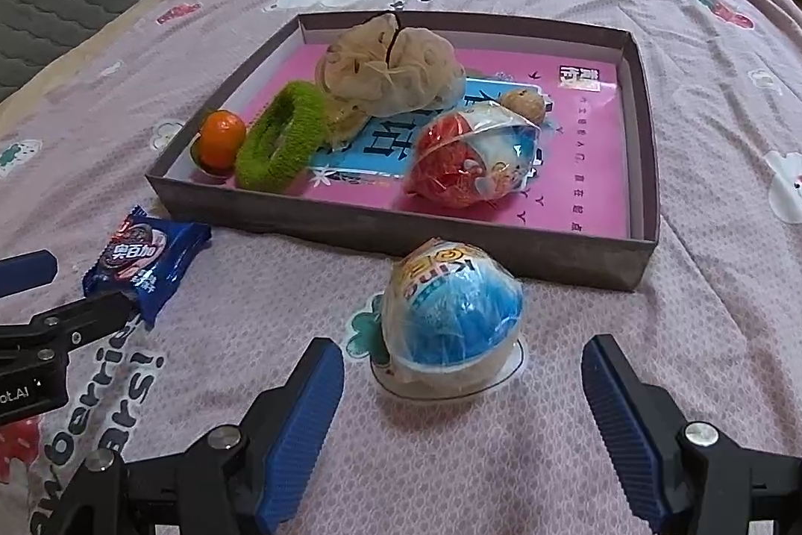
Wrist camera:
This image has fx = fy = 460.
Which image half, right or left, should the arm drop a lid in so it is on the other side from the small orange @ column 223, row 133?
right
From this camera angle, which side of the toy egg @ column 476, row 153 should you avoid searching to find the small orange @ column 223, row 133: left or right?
right
